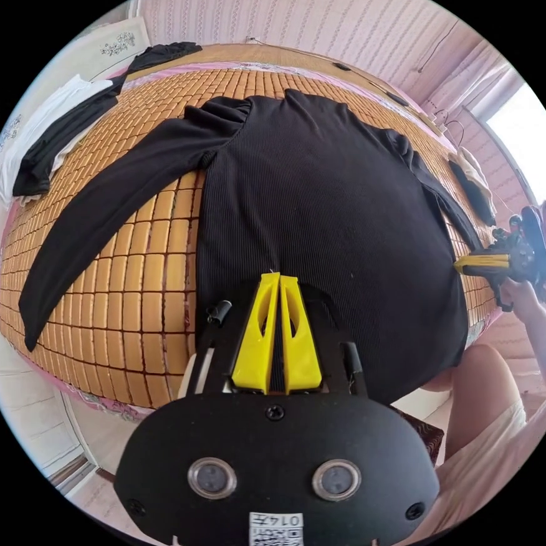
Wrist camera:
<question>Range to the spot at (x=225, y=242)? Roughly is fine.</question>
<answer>~18 centimeters</answer>
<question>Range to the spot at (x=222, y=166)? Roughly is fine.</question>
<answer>~20 centimeters</answer>
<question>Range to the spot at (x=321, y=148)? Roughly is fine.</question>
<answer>~25 centimeters</answer>
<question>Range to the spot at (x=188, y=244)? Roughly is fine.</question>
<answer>~19 centimeters</answer>
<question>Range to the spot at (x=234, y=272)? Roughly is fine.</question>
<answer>~17 centimeters</answer>
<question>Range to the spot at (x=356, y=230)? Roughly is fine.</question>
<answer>~21 centimeters</answer>
